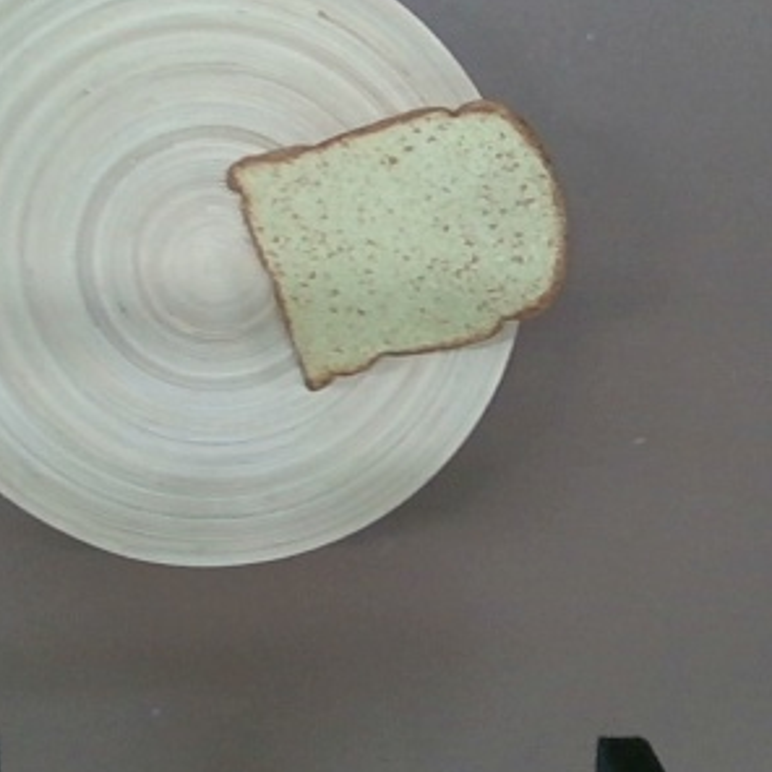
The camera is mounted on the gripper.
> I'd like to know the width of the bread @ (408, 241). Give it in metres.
0.143 metres.
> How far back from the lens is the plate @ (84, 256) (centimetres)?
49.5 centimetres.
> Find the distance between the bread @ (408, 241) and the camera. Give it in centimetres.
46.8 centimetres.
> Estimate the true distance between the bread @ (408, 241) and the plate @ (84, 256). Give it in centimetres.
15.9 centimetres.
